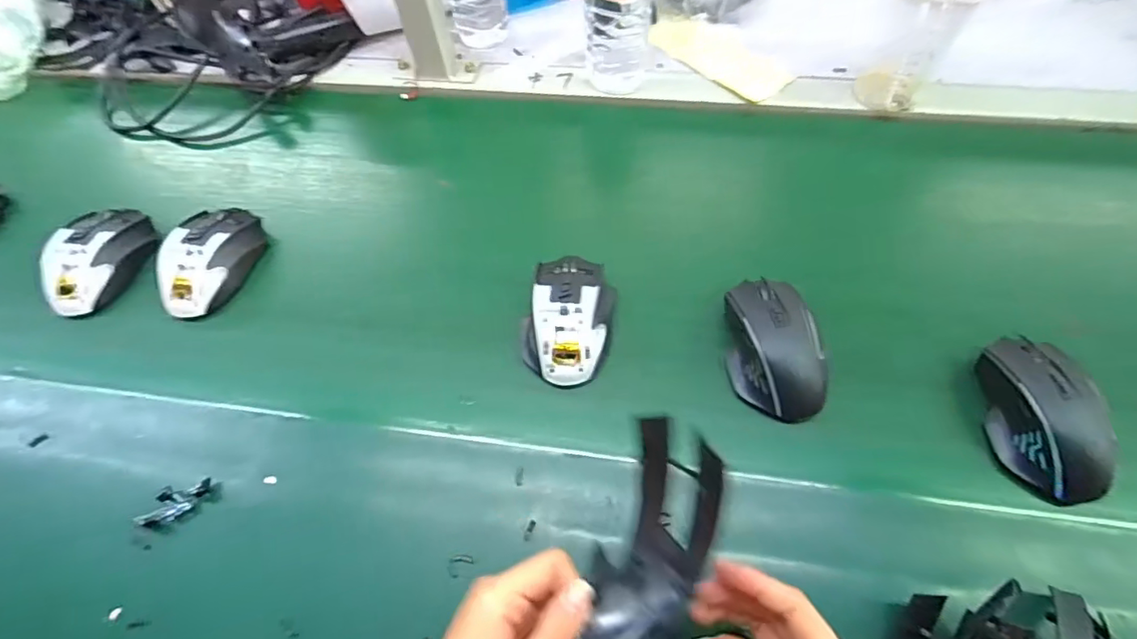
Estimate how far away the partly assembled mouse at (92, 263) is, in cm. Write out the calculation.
Edge pixels: (41, 250), (154, 250)
Actual size ≈ 10.6 cm
Size in pixels = 154 - 41 = 113 px
Focal length ≈ 550 px
Depth = focal length · actual size / size in pixels = 550 · 10.6 / 113 = 51.6 cm
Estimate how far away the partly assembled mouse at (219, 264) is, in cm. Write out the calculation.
Edge pixels: (159, 248), (268, 248)
Actual size ≈ 10.1 cm
Size in pixels = 268 - 159 = 109 px
Depth = focal length · actual size / size in pixels = 550 · 10.1 / 109 = 51.0 cm
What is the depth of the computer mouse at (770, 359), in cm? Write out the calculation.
Edge pixels: (775, 280), (776, 419)
Actual size ≈ 10.9 cm
Size in pixels = √((776 - 775)² + (419 - 280)²) = 139 px
Depth = focal length · actual size / size in pixels = 550 · 10.9 / 139 = 43.1 cm
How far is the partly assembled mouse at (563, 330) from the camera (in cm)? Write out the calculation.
Edge pixels: (569, 256), (569, 388)
Actual size ≈ 10.9 cm
Size in pixels = 388 - 256 = 132 px
Depth = focal length · actual size / size in pixels = 550 · 10.9 / 132 = 45.4 cm
